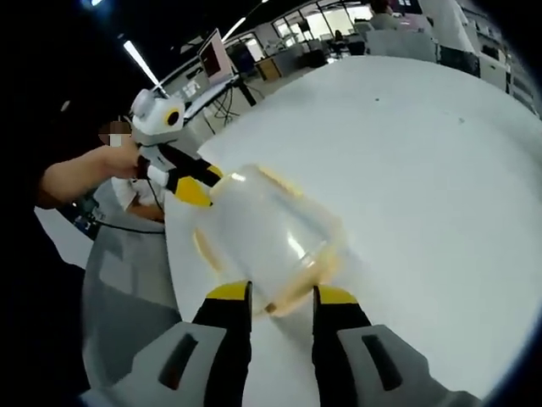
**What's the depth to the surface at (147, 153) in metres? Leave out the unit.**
0.187

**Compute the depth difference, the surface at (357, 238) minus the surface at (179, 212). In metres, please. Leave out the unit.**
-0.223

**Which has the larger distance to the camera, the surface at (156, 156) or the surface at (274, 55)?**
surface at (274, 55)

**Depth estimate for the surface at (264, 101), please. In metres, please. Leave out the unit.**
0.645

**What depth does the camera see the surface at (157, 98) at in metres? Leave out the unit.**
0.182

